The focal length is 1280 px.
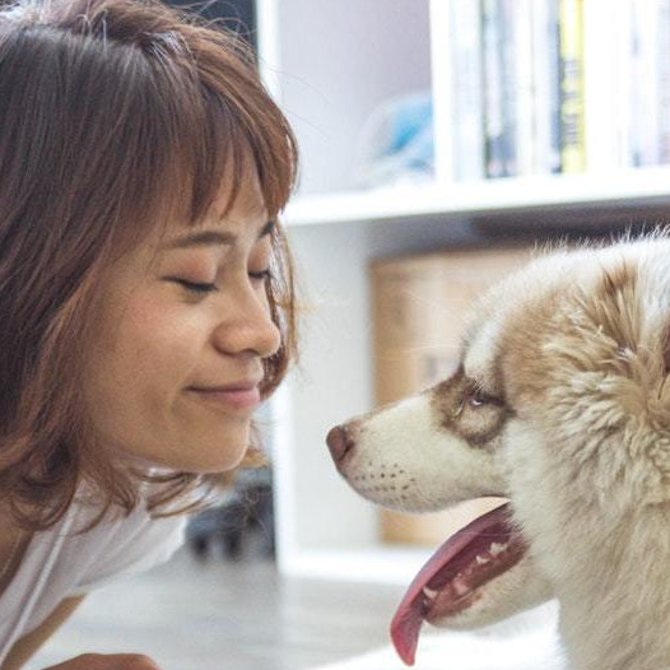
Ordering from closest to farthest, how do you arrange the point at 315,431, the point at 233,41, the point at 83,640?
1. the point at 233,41
2. the point at 83,640
3. the point at 315,431

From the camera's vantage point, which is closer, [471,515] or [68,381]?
[68,381]

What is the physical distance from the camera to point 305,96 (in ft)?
8.37

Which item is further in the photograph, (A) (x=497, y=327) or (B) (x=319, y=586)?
(B) (x=319, y=586)

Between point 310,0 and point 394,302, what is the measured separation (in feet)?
2.06

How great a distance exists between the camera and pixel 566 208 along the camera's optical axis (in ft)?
7.20

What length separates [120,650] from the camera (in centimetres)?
184

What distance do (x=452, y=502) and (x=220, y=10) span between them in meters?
1.82

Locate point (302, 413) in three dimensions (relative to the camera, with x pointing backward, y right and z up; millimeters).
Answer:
(-2484, -63, -152)

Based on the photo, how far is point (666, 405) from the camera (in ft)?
3.14

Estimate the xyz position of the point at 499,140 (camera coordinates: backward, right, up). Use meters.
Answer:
(-2.29, 0.29, 0.35)

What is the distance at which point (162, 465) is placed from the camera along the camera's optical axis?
1224mm

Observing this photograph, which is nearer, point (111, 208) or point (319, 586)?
point (111, 208)

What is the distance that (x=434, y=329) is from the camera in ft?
7.97

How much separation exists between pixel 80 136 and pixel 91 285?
131mm

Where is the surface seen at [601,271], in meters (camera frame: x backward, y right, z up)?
(-1.06, 0.22, 0.05)

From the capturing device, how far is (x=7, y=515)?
1.25 meters

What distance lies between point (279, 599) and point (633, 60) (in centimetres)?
110

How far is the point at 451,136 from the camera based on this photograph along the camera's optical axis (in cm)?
230

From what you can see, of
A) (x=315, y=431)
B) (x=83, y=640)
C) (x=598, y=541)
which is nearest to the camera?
(x=598, y=541)

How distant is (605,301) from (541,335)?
0.06m

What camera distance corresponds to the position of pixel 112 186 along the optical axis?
3.61ft

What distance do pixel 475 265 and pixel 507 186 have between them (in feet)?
0.59
